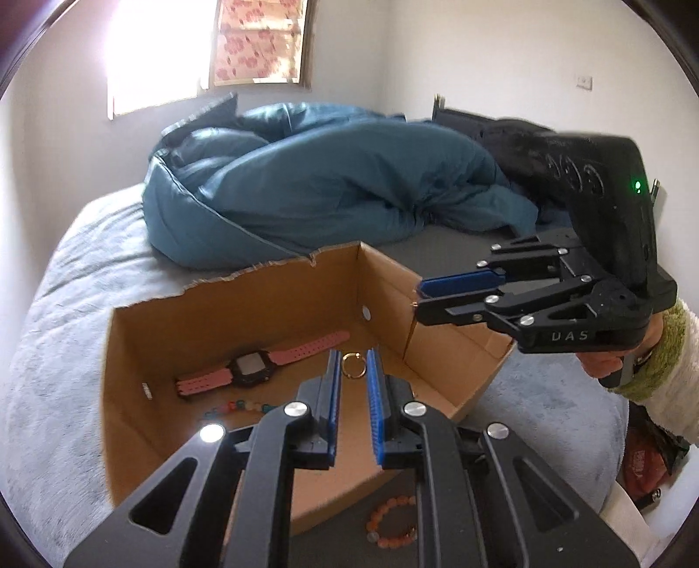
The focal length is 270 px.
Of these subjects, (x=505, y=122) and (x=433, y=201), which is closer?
(x=433, y=201)

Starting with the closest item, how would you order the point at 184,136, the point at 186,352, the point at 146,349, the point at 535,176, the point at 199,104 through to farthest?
the point at 146,349
the point at 186,352
the point at 184,136
the point at 535,176
the point at 199,104

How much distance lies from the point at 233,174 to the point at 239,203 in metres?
0.064

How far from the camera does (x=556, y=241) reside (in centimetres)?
15.3

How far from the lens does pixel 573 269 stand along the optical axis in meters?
0.123

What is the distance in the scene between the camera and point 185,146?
518mm

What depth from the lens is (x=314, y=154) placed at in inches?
17.26

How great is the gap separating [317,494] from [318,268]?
23.8 centimetres

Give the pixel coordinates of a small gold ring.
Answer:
(353,365)

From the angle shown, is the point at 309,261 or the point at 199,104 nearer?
the point at 309,261

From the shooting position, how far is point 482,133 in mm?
872

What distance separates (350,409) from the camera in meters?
0.258

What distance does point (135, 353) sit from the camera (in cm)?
20.3

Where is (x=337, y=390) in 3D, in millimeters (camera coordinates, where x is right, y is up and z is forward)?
(-5, -34, 92)

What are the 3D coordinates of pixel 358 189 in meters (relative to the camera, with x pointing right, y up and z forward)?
(0.016, 0.209, 0.509)

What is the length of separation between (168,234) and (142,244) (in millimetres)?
161

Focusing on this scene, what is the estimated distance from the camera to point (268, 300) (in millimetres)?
288

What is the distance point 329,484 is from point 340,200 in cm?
46.6

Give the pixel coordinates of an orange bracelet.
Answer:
[393,522]

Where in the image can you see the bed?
[61,340]

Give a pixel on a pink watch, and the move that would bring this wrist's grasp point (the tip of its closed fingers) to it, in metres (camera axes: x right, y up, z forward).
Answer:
[250,367], offset (-0.107, -0.044, 0.141)
